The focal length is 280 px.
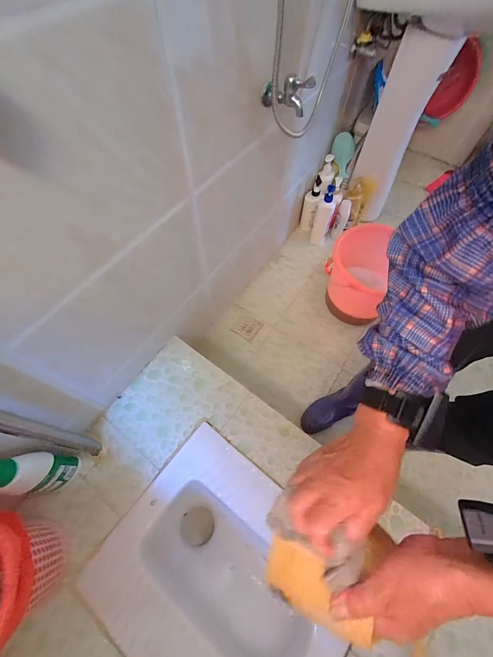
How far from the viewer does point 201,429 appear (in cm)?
73.9

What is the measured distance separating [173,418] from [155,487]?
16.5cm

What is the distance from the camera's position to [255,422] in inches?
29.89

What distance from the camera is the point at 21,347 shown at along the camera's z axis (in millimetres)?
442

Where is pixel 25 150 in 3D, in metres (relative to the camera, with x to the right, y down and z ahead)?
(-0.268, -0.216, 0.340)

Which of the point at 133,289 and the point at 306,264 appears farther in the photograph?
the point at 306,264

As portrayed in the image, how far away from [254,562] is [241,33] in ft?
4.297

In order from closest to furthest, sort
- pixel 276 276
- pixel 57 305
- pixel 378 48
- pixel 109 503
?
pixel 57 305 < pixel 109 503 < pixel 378 48 < pixel 276 276

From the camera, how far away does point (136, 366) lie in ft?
2.488

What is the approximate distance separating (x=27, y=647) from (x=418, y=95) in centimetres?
179.8

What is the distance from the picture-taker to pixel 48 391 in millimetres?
559

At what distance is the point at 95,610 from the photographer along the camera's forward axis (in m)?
0.590

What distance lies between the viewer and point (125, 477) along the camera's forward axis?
691 millimetres

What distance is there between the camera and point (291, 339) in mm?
1066

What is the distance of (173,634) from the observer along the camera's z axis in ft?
1.911

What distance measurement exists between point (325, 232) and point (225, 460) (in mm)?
955

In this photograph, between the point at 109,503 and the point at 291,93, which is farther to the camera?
the point at 109,503

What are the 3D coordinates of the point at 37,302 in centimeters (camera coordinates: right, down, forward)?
(-31.4, -3.9, 42.2)

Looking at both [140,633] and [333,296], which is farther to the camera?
[333,296]

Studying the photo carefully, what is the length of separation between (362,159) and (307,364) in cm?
81.8

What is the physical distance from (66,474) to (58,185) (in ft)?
2.029

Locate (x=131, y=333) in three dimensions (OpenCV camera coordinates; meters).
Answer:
(-0.277, 0.012, 0.674)

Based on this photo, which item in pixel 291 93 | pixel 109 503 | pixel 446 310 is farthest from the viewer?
pixel 109 503
